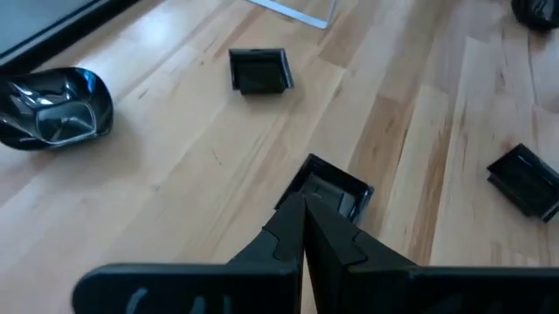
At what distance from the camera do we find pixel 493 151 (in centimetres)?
29.6

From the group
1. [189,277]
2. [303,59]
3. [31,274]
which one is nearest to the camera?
[189,277]

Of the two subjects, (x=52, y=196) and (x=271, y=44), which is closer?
(x=52, y=196)

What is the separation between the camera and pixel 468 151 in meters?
0.291

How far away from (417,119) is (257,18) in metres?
0.236

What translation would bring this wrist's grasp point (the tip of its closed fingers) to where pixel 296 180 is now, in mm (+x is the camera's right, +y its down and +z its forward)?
(3, -2, 126)

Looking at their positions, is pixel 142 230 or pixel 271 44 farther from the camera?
pixel 271 44

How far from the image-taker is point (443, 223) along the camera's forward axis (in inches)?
9.63

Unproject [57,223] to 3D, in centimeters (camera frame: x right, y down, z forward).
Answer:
(-16.5, 4.8, 20.6)

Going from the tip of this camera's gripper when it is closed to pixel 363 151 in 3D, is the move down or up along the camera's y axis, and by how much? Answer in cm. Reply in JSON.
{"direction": "up", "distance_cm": 2.7}

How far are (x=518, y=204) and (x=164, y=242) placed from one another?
310 millimetres

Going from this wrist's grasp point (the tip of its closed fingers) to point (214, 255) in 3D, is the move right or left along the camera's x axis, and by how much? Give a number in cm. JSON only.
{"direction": "left", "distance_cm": 5.9}

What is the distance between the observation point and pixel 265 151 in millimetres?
262

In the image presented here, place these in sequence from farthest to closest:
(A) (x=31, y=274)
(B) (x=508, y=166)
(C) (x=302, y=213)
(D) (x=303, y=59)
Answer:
(D) (x=303, y=59) → (B) (x=508, y=166) → (A) (x=31, y=274) → (C) (x=302, y=213)

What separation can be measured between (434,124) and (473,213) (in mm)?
102

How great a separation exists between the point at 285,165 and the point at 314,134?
0.047m

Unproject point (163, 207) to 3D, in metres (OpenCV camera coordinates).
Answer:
(-0.093, 0.038, 0.223)

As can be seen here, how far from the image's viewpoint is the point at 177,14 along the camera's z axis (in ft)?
1.156

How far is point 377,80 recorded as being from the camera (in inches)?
13.10

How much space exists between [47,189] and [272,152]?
0.597 feet

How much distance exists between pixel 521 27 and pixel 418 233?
0.427 metres

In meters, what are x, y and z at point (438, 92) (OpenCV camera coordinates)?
(0.186, -0.079, 0.334)

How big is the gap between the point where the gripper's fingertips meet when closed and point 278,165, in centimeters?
14.8

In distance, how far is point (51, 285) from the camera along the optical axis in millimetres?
186

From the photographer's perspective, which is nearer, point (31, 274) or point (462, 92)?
point (31, 274)

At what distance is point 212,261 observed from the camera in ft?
0.677

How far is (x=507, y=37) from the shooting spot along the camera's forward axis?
0.419m
